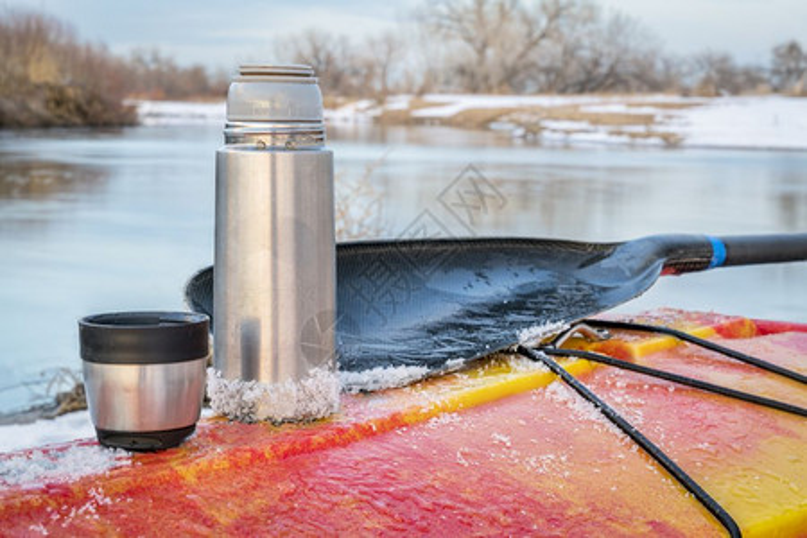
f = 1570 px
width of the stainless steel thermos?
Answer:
About 0.083 m
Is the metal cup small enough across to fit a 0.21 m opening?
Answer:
Yes
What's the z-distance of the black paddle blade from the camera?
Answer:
About 1.561 m
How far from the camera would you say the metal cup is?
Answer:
About 1.040 m
